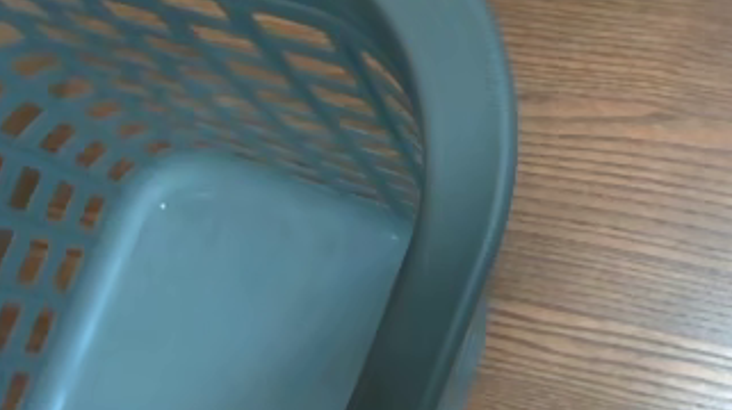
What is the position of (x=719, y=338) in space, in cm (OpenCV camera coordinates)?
(18.6, 7.0, 36.4)

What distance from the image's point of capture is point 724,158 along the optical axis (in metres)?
0.385

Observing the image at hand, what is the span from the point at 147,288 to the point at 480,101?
1.200ft

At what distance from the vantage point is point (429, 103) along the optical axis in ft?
0.479

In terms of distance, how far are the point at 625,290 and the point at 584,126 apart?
0.097 meters

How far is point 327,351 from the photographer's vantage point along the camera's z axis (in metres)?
0.424

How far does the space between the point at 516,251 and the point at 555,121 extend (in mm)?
79

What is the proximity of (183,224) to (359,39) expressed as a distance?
30.9cm

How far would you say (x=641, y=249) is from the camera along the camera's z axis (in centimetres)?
38.8

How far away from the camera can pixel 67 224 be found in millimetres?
441

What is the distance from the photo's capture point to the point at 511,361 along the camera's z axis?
398 mm

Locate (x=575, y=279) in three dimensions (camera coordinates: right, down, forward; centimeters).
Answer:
(11.6, 4.1, 39.7)

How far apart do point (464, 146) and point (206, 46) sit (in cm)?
15.1

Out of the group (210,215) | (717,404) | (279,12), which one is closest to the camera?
(279,12)

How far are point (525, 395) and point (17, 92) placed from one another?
292 mm

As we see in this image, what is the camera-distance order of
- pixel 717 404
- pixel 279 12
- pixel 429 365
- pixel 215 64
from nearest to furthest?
pixel 429 365, pixel 279 12, pixel 215 64, pixel 717 404

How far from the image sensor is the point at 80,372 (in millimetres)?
468

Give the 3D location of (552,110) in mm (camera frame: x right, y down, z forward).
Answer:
(109, -55, 423)

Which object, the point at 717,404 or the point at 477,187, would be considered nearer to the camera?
the point at 477,187

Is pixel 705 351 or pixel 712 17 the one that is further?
pixel 712 17

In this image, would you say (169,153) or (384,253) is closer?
(384,253)

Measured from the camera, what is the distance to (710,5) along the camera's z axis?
0.407 meters

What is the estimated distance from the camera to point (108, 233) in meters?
0.468
